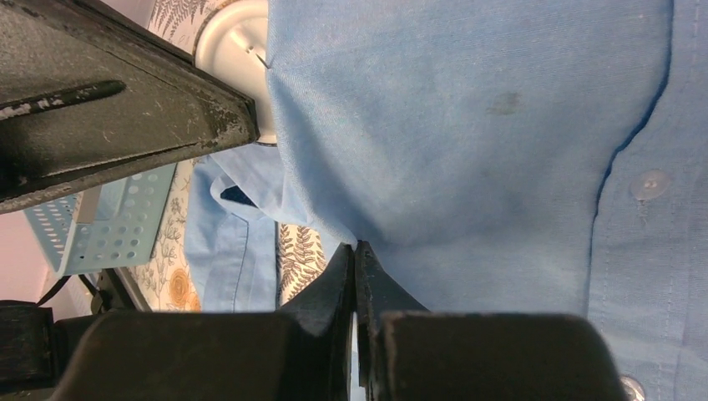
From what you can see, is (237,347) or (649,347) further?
(649,347)

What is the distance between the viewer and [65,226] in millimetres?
422

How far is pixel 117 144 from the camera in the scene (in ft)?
0.339

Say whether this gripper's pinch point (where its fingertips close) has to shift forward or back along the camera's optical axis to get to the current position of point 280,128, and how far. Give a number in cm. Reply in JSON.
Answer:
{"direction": "back", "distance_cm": 3.3}

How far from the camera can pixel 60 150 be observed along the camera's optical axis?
10.2 centimetres

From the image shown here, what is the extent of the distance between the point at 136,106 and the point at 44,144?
0.029 m

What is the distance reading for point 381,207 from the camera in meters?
0.161

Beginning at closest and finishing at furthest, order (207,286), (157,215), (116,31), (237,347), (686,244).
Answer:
(237,347) < (116,31) < (686,244) < (207,286) < (157,215)

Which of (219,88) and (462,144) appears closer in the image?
(219,88)

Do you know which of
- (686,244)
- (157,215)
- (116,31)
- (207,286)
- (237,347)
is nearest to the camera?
(237,347)

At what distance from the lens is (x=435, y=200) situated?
16.1 cm

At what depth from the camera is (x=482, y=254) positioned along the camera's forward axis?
6.72 inches

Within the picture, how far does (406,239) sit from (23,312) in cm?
38.5

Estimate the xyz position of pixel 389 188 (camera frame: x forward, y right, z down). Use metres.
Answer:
(0.156, 0.014, -0.007)

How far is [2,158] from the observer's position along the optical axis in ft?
0.327

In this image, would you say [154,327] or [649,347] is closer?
[154,327]

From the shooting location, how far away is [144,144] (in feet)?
0.342

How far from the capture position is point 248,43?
0.331 ft

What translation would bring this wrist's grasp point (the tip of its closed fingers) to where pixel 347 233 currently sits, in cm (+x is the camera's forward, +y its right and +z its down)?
(1.2, -0.4, -0.5)

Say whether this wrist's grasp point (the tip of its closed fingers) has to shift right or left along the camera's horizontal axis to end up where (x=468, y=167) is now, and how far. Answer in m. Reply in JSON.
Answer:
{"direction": "right", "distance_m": 0.049}

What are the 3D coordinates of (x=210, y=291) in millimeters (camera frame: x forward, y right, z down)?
(293, -120, 70)

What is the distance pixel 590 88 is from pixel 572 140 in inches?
0.84

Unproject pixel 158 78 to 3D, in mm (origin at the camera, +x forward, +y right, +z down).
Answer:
(96, -53, -34)

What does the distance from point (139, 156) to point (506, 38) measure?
0.138 metres

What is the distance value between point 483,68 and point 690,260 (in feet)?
0.359

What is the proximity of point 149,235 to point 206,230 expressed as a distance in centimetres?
12.3

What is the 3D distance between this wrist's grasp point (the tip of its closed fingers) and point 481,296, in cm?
7.0
